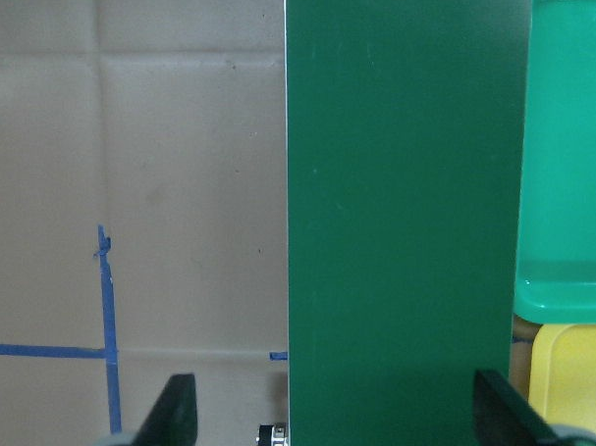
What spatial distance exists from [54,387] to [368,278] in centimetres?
33.2

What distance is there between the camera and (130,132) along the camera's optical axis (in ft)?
1.128

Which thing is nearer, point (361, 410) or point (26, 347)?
point (361, 410)

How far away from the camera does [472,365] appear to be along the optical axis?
6.38 inches

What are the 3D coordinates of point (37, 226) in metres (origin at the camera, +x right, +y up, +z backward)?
(-0.203, -0.003, -0.356)

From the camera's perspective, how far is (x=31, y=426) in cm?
38.0

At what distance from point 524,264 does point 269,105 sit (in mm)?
232

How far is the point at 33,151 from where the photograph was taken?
34.7cm

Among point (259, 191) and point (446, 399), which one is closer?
point (446, 399)

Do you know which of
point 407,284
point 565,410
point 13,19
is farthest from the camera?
point 565,410

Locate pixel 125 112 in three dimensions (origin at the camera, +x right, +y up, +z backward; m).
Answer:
(-0.130, 0.084, -0.342)

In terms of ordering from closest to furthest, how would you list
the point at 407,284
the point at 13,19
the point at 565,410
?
the point at 407,284 → the point at 13,19 → the point at 565,410

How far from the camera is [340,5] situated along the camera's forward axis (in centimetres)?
14.2

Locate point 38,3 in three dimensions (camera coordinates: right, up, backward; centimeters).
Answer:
(-19.1, 16.2, -33.1)

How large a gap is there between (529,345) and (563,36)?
235 mm

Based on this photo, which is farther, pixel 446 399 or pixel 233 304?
pixel 233 304

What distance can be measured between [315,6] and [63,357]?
350 millimetres

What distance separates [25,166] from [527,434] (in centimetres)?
36.9

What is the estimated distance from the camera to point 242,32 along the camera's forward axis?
33.2cm

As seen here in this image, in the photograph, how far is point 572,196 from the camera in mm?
344

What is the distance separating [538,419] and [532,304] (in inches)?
10.58

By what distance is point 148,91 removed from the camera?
339mm

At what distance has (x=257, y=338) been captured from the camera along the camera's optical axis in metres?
0.365
